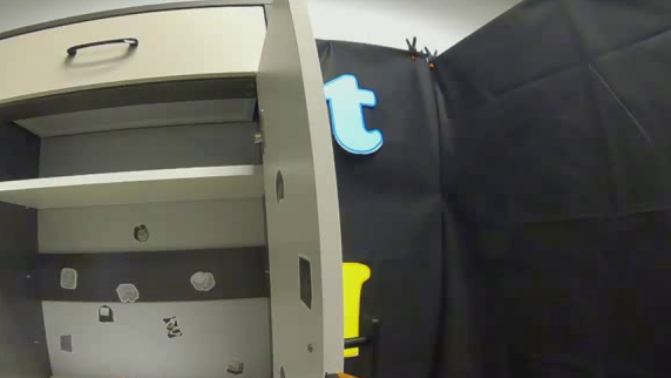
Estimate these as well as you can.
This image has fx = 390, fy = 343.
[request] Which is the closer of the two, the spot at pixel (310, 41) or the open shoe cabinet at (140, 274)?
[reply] The spot at pixel (310, 41) is closest.
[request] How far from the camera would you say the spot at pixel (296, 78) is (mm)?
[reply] That's 287 millimeters.
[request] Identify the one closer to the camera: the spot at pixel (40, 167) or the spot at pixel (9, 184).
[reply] The spot at pixel (9, 184) is nearer.
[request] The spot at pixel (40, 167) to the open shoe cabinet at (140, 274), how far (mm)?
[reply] I'd say 365 millimeters.
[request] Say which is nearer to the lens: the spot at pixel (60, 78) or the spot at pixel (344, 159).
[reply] The nearer one is the spot at pixel (60, 78).
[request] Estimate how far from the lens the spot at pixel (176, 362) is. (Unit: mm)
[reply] Maybe 687 millimeters.
